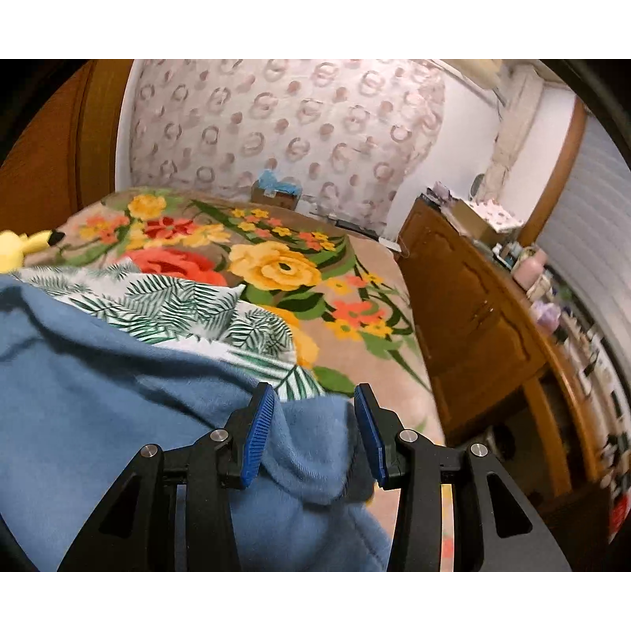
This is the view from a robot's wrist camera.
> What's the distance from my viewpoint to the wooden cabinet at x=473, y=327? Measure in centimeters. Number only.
102.0
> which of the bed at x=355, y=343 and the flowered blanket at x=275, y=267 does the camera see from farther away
flowered blanket
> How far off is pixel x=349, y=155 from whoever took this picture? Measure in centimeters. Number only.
139.6
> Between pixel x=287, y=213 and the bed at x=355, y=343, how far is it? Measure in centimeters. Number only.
83.0
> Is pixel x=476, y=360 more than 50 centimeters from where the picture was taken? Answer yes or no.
Yes.
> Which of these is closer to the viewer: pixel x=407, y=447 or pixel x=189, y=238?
pixel x=407, y=447
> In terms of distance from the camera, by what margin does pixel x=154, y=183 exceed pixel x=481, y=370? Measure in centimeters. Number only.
47.7
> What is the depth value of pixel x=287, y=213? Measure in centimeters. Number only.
114.4
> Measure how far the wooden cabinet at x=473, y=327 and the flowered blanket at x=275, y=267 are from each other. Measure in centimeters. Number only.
95.2
